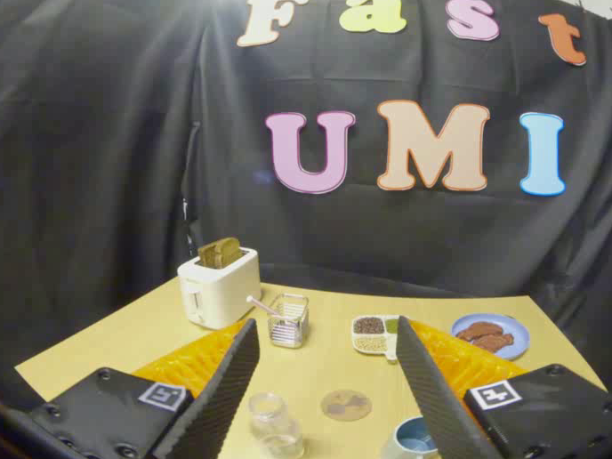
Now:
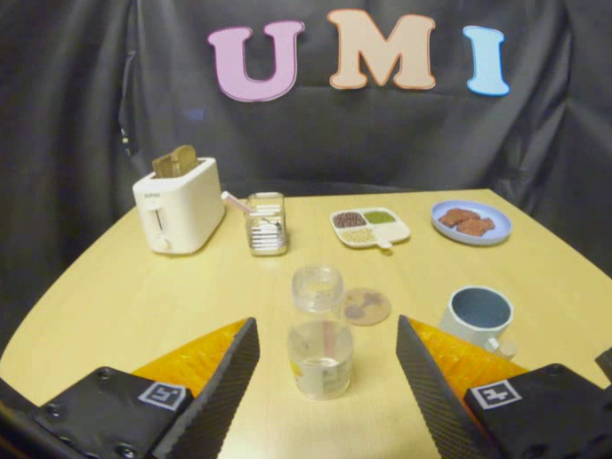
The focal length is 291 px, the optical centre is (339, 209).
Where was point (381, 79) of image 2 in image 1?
[429, 181]
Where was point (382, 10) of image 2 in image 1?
[433, 98]
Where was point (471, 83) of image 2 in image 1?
[525, 182]
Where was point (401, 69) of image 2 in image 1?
[451, 170]
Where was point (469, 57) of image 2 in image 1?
[524, 151]
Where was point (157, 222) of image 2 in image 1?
[194, 302]
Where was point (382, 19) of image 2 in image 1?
[434, 110]
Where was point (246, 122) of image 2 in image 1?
[298, 212]
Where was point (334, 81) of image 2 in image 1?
[382, 182]
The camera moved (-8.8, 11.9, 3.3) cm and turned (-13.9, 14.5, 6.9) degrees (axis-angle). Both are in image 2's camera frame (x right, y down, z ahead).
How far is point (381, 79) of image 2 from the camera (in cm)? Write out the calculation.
Match in image 1: (429, 181)
Lens distortion: too large to triangulate
Estimated depth ≈ 76.1 cm
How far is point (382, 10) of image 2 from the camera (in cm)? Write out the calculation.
Match in image 1: (433, 98)
Lens distortion: too large to triangulate
Estimated depth ≈ 66.8 cm
